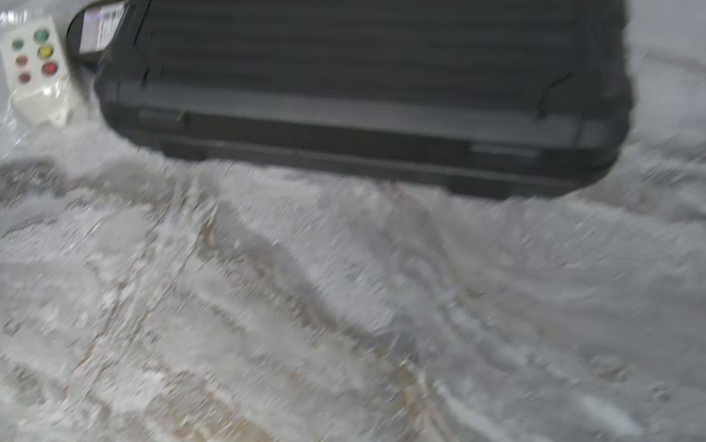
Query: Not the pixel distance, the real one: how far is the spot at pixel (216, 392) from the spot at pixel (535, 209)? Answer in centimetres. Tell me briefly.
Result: My estimate is 26.4 cm.
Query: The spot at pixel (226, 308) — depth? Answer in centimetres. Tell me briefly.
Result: The camera is 29.4 cm from the spot at pixel (226, 308).
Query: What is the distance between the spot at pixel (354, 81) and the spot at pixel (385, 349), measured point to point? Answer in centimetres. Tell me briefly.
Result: I get 17.2 cm.
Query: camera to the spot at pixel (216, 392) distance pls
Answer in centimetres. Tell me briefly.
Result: Around 26.9 cm.
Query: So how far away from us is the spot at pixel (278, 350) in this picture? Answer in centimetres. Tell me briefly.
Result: About 28.4 cm from the camera.
